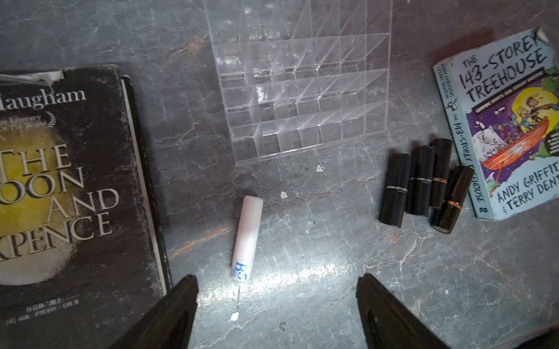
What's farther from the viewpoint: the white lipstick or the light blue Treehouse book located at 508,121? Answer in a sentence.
Comparing the white lipstick with the light blue Treehouse book located at 508,121, the object at greater depth is the light blue Treehouse book.

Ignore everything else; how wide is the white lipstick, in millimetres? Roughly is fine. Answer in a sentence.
Edge to edge, the white lipstick spans 19mm.

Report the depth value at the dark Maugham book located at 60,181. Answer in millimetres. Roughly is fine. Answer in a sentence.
The camera is separated from the dark Maugham book located at 60,181 by 143mm.

